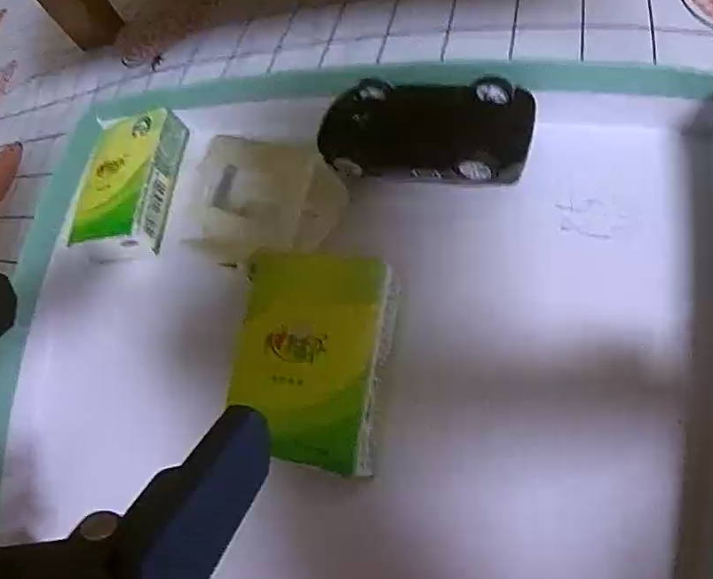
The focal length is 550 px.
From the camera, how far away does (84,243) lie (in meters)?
0.228

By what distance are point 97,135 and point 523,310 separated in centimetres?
23.4

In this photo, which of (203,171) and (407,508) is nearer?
(407,508)

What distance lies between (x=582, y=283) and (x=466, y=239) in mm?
41

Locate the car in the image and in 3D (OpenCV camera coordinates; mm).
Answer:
(429, 136), at (22, -49, 167)

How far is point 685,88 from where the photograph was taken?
0.141 metres

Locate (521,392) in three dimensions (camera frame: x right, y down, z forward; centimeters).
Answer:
(4.8, 3.1, 15.4)

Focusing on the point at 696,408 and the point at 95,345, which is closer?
the point at 696,408

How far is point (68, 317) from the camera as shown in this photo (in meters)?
0.246

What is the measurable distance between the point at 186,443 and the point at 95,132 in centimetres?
16.9

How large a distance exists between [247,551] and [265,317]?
0.082 m

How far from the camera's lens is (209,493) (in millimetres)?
87

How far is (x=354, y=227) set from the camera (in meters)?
0.195

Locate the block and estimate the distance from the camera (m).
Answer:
(265,194), 0.182 m

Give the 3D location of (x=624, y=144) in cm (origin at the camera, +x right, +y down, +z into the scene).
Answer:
(9.0, -5.0, 16.5)

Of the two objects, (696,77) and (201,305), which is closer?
(696,77)

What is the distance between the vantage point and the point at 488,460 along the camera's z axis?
152mm

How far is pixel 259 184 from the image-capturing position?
7.21 inches

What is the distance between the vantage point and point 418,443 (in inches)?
6.37
